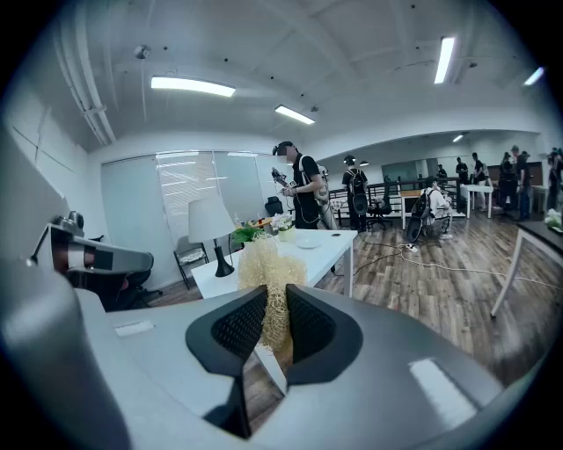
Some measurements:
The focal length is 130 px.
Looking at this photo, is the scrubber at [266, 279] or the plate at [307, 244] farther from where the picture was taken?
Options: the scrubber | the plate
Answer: the plate
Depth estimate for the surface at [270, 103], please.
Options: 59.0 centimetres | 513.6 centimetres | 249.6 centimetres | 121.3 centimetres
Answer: 249.6 centimetres
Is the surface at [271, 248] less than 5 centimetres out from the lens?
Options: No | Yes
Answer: No
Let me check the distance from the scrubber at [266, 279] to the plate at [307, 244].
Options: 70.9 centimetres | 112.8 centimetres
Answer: 70.9 centimetres
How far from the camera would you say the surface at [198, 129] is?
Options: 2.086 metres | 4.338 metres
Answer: 2.086 metres
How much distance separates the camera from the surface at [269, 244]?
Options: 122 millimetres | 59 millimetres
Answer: 122 millimetres
